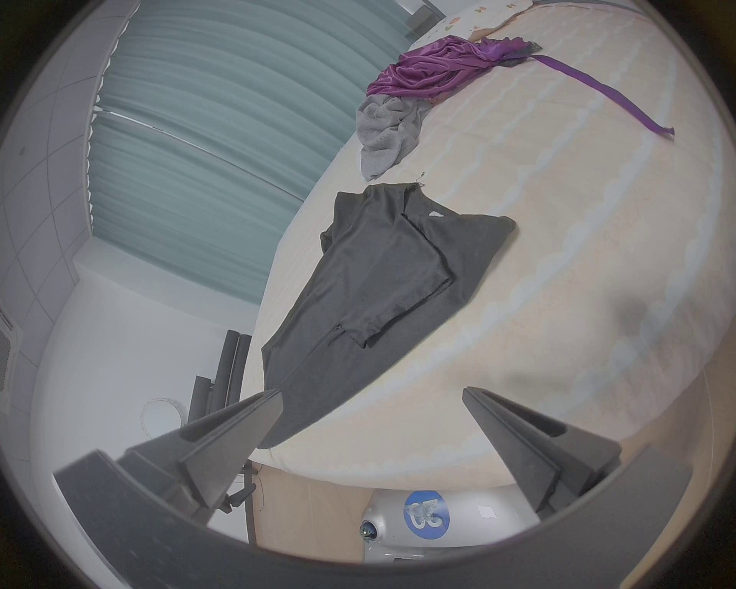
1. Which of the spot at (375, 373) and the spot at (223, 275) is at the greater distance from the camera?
the spot at (223, 275)
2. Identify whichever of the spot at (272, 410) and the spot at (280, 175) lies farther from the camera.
the spot at (280, 175)
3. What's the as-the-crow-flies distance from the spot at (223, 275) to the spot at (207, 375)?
115.0 cm
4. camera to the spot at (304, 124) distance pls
111.6 cm
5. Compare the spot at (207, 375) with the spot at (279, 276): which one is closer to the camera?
the spot at (279, 276)
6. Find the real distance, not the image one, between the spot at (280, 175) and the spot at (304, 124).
43.4 cm
